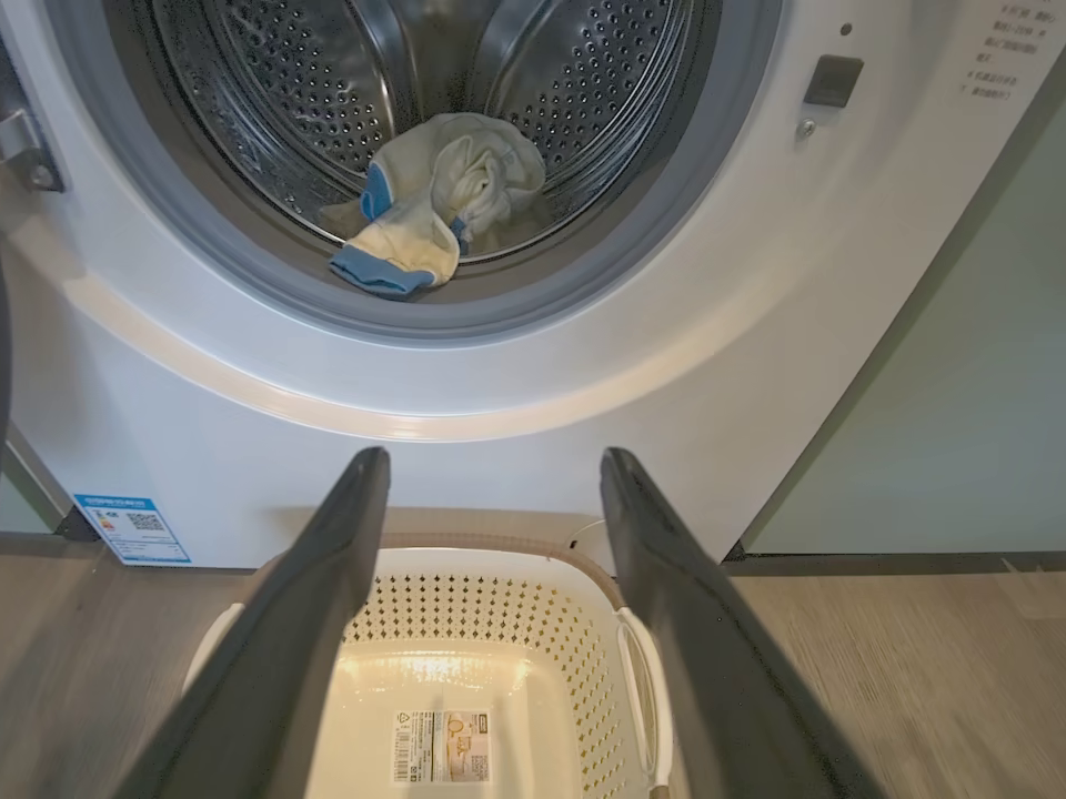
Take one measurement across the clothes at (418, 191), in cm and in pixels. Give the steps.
True size ≈ 10.2 cm
Edges: (379, 150), (469, 244)
Size in the image = √((469 − 379)² + (244 − 150)²) = 130 px
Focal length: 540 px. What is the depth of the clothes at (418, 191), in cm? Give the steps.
Distance = focal length × true size ÷ size in the image = 540 × 10.2 ÷ 130 = 42.4 cm
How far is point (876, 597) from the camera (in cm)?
60.1
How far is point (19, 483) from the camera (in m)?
0.437
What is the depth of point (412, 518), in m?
0.474
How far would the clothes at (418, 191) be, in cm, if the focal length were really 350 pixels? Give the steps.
Distance = focal length × true size ÷ size in the image = 350 × 10.2 ÷ 130 = 27.5 cm
